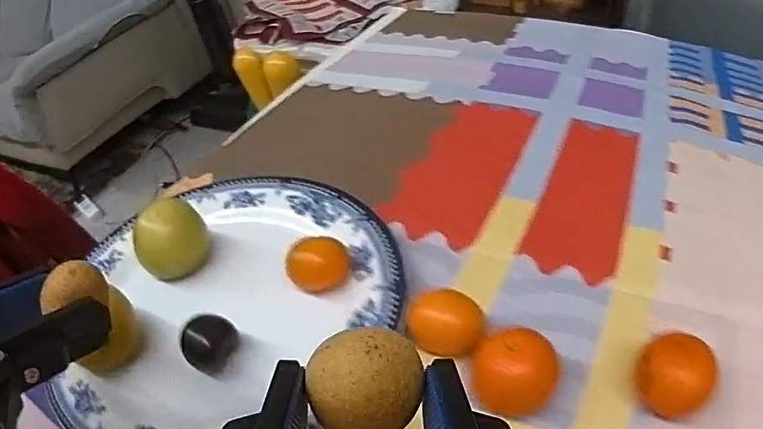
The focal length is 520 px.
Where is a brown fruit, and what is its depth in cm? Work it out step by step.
Position in the image: (363, 379)
Endpoints: (306, 386), (422, 386)
Size in pixels = 422 - 306 = 116 px
Actual size ≈ 2.6 cm
Distance from the camera = focal length × actual size / size in pixels = 520 × 2.6 / 116 = 11.7 cm
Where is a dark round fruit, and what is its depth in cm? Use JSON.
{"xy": [209, 338], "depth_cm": 24.3}
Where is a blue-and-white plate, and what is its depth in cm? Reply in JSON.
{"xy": [152, 418], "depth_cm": 22.9}
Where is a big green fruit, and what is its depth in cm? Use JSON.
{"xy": [171, 238], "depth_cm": 28.9}
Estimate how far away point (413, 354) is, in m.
0.12
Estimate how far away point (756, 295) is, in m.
0.24
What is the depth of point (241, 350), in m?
0.26
